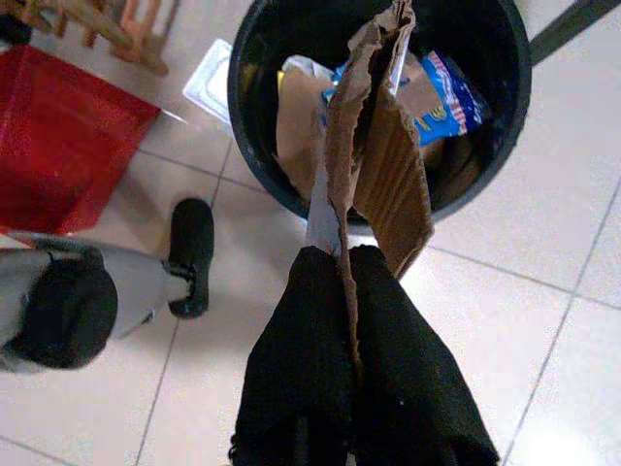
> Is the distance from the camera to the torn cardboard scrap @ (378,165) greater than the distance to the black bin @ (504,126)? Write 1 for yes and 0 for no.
0
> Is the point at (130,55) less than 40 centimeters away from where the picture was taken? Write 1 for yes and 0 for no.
0
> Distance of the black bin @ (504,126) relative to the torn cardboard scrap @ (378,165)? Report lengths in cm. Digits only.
29.3
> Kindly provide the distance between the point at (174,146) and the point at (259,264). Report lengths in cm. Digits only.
22.4
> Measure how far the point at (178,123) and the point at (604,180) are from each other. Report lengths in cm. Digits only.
63.7
